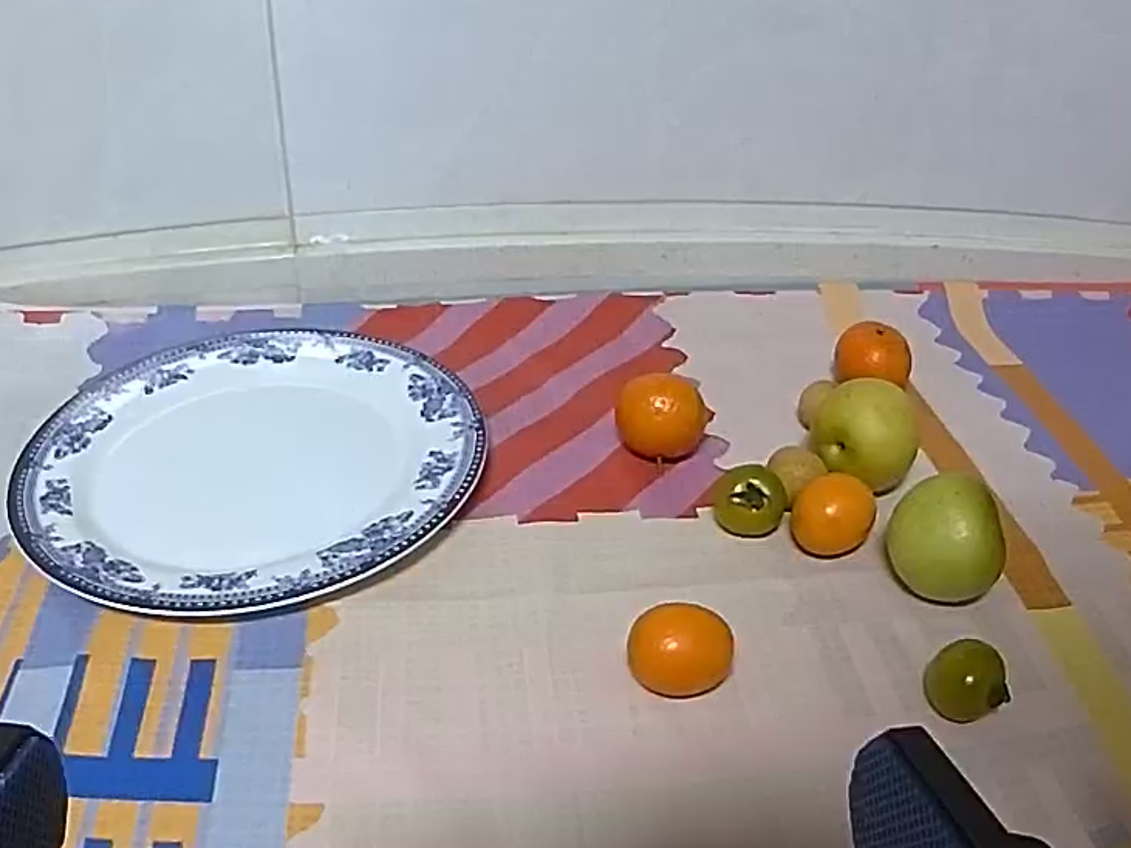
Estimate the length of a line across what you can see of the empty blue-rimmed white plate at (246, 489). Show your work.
Actual span ≈ 21.5 cm
Edge pixels: (7, 519), (485, 430)
Apparent span = sqrt((485 - 7)^2 + (519 - 430)^2) = 486 px
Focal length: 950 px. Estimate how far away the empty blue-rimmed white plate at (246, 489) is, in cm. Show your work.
Distance from the camera = focal length * actual span / apparent span = 950 * 21.5 / 486 = 42.0 cm
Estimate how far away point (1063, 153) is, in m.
0.50
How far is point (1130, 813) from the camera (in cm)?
24.3
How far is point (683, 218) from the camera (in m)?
0.53
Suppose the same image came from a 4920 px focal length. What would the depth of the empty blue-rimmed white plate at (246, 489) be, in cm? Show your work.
Distance from the camera = focal length * actual span / apparent span = 4920 * 21.5 / 486 = 217.7 cm
